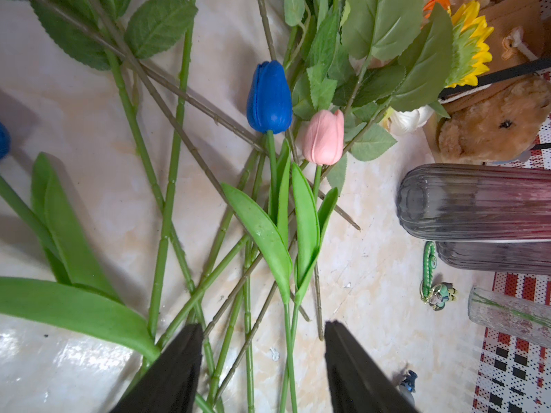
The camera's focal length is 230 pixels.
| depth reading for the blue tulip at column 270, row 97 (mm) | 155 |
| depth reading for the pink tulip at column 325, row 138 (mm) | 188 |
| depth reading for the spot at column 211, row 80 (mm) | 175 |
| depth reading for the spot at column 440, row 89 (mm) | 209 |
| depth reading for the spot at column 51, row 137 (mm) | 122 |
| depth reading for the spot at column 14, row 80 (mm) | 112 |
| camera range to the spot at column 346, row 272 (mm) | 286 |
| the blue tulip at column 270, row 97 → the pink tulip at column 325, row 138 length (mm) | 57 |
